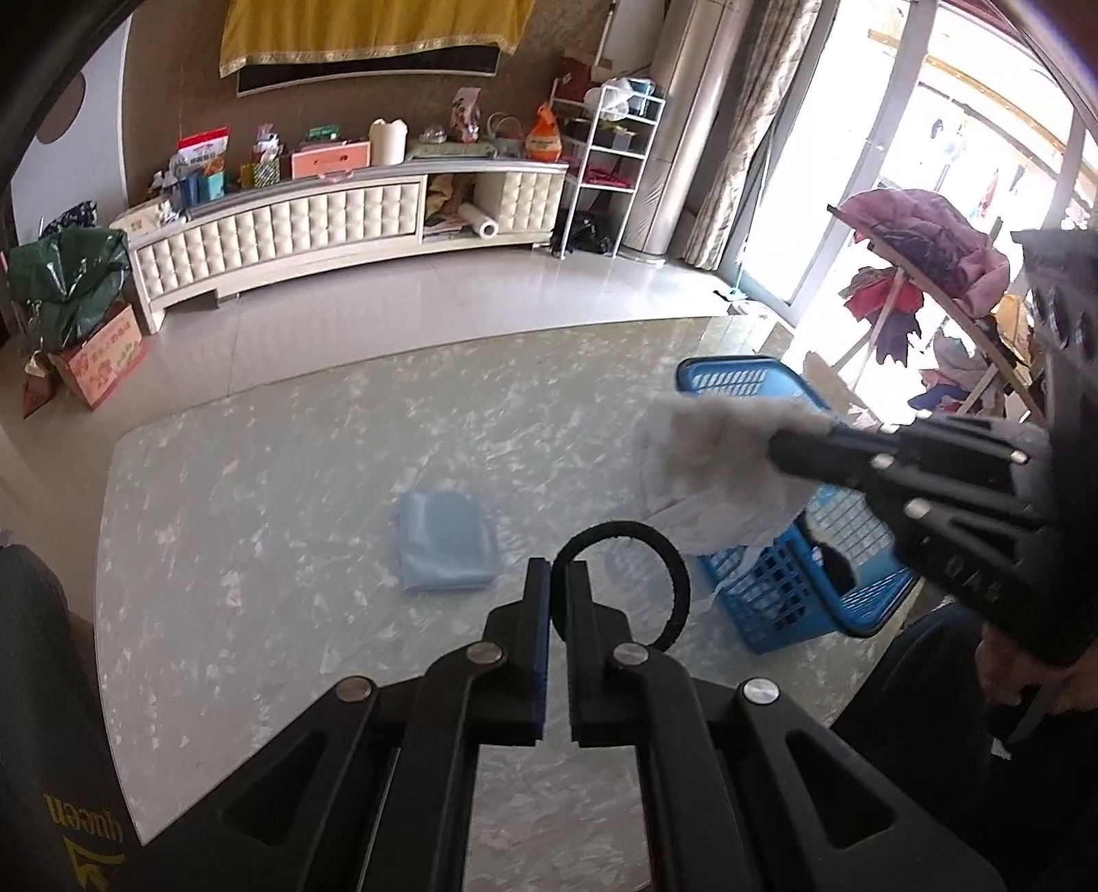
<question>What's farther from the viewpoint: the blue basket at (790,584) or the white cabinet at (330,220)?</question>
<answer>The white cabinet</answer>
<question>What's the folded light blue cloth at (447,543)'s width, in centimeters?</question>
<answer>8.0 cm</answer>
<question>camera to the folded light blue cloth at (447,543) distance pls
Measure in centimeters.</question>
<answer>31.9 cm</answer>
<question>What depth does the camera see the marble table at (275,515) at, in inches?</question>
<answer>11.8 in</answer>
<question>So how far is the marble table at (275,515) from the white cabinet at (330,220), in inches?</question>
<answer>50.3 in</answer>
